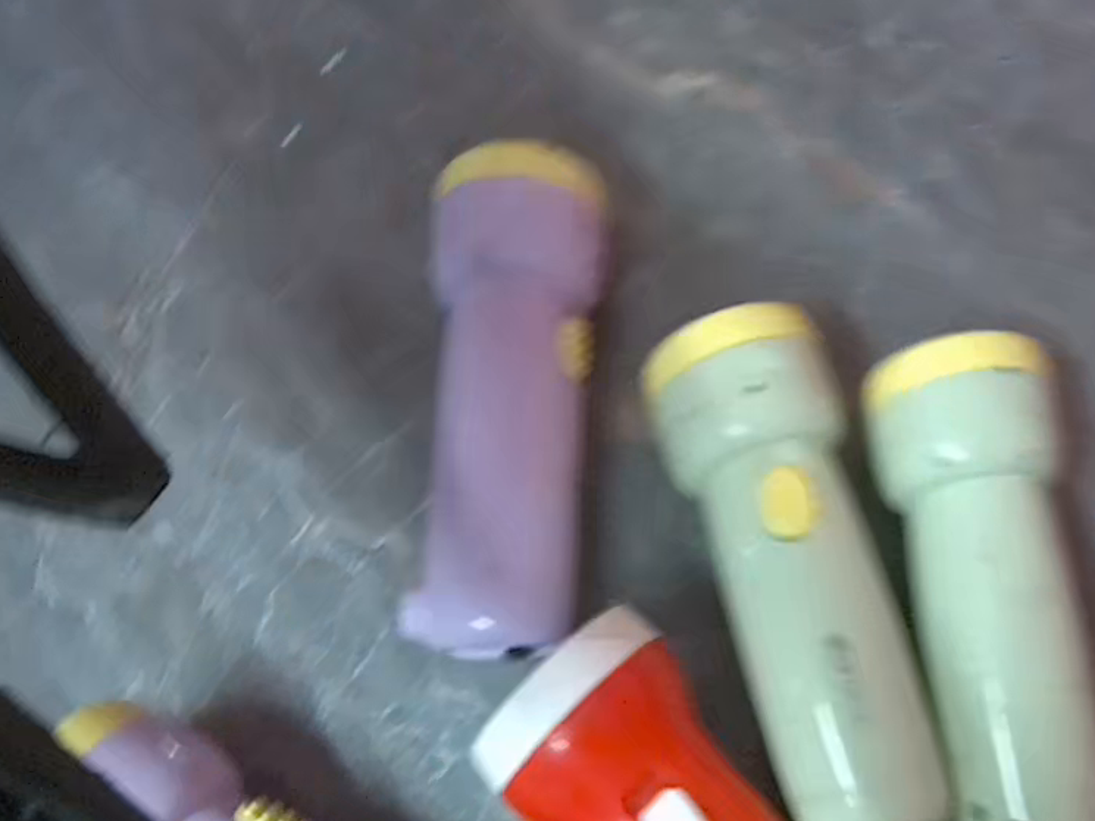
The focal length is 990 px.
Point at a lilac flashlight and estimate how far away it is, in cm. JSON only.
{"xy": [523, 197], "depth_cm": 25.0}
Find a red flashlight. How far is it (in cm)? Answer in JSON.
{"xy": [601, 760], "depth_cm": 20.4}
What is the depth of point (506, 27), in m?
0.33
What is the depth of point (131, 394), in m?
0.28
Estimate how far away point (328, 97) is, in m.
0.32
